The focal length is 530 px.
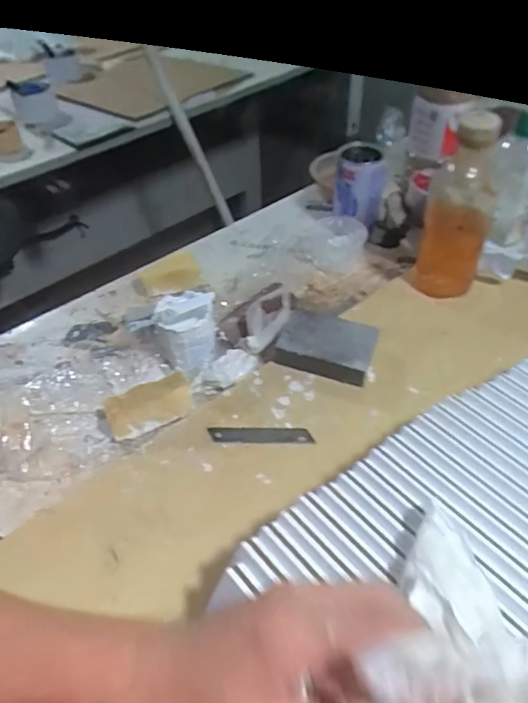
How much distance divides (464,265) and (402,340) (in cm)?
11.6

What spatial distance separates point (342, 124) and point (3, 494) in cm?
136.1

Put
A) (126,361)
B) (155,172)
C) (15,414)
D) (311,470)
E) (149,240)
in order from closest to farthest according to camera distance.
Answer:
(311,470) < (15,414) < (126,361) < (155,172) < (149,240)

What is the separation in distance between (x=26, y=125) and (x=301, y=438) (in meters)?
1.00

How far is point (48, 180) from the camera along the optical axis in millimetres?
1022

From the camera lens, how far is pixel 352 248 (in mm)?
720

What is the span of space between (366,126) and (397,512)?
1.44 meters

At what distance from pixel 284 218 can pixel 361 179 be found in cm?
13.5

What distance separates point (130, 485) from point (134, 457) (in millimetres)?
34

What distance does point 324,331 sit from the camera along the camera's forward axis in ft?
1.89

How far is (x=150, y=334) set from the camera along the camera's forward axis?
62.9 centimetres

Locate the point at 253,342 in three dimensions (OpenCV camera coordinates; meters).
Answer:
(-0.011, -0.010, 0.568)

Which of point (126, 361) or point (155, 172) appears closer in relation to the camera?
point (126, 361)

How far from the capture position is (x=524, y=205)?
26.63 inches

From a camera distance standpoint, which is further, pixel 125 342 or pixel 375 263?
pixel 375 263

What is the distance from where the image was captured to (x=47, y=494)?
1.606 ft

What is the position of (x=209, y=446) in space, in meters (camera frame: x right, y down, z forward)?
(-0.052, 0.091, 0.507)

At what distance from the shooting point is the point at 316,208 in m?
0.84

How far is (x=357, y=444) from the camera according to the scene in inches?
20.12

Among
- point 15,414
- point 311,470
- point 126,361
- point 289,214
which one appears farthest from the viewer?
point 289,214

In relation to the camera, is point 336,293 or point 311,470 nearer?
point 311,470

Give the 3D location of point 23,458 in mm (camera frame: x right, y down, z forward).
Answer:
(-234, 104, 519)

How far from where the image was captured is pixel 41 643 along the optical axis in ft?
0.84
